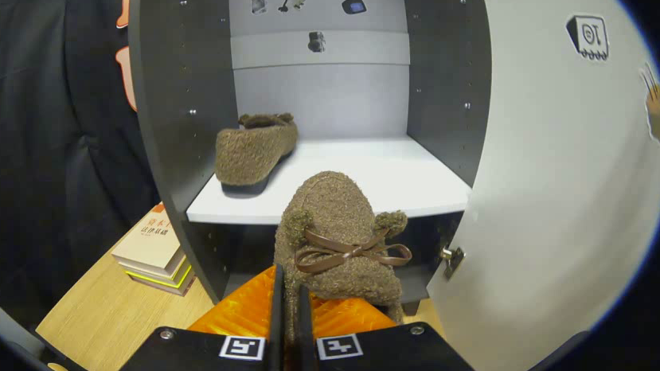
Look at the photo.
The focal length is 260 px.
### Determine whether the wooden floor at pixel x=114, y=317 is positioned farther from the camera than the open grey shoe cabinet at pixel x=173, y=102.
yes

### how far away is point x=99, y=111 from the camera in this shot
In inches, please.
23.8 in

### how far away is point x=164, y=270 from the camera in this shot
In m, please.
0.376 m

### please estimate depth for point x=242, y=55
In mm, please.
400 mm

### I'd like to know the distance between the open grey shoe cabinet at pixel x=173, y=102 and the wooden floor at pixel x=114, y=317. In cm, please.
51.0 cm

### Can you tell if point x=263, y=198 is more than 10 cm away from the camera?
yes

